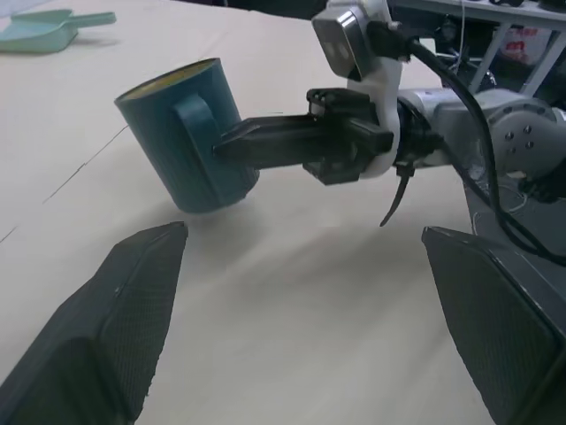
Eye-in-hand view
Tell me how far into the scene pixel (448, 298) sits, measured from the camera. 8.7 centimeters.
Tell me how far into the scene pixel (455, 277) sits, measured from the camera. 8.4 centimeters.
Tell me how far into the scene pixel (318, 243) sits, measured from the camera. 28.8 centimeters.
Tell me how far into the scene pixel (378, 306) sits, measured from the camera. 25.0 centimeters.
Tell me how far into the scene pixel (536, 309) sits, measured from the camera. 6.0 centimeters.
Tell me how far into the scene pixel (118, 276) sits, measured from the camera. 6.6 centimeters.
